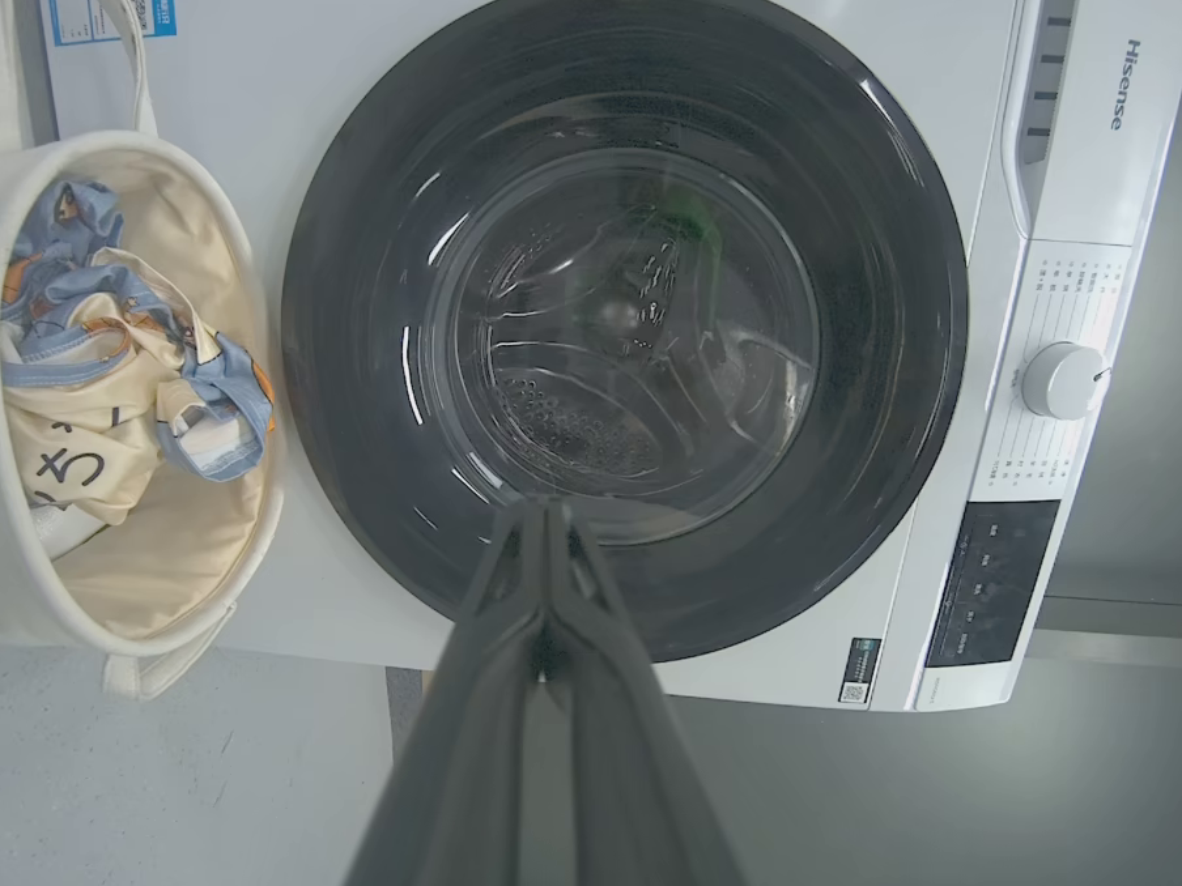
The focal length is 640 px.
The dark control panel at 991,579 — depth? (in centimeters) Depth: 50.0 centimeters.
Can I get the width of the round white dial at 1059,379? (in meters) Just about 0.050 meters.
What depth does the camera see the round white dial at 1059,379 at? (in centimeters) Maybe 43.6 centimeters.
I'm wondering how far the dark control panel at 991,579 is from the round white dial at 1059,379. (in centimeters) The distance is about 16.5 centimeters.
